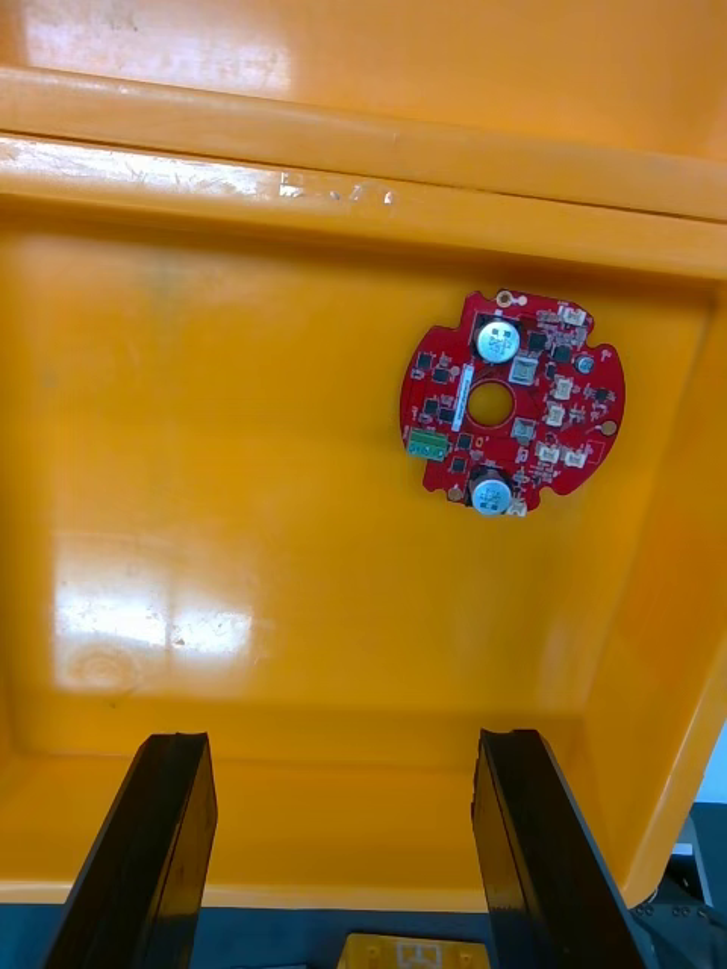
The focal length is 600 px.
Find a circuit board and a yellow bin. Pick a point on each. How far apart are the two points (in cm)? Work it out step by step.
Circuit board: pixel (567, 409), depth ≈ 24.4 cm
Yellow bin: pixel (215, 288), depth ≈ 23.1 cm
Offset across the image ≈ 14.9 cm
Depth offset = 24.4 - 23.1 = 1.3 cm
Straight-line distance = √(offset across the image² + depth offset²) = √(14.9² + 1.3²) = 15.0 cm
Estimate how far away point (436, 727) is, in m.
0.318
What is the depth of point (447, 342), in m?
0.239
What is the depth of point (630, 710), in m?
0.281
